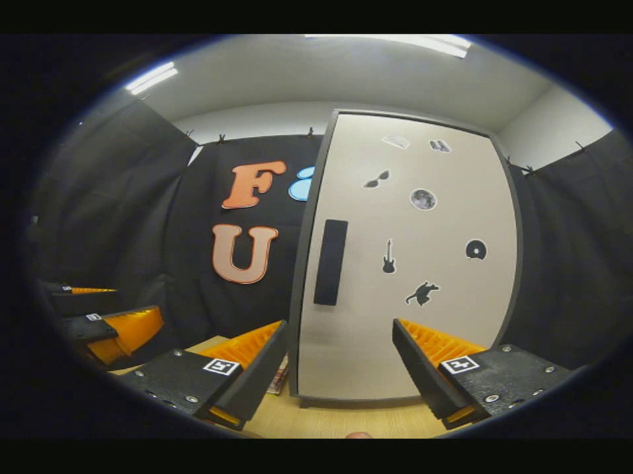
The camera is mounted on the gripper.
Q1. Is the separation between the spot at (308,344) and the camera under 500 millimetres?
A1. Yep

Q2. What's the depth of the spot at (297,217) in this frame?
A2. About 951 millimetres from the camera.

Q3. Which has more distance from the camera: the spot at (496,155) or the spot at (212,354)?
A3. The spot at (496,155) is the farther one.

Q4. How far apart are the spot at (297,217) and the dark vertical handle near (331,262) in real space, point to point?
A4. The distance is about 677 millimetres.

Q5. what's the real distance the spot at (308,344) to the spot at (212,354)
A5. They're about 263 millimetres apart.

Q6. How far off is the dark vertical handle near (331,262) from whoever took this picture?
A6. 297 millimetres or so.

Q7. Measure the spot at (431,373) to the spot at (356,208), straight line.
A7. About 293 millimetres, straight-line.

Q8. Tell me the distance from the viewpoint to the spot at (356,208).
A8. 330 millimetres or so.

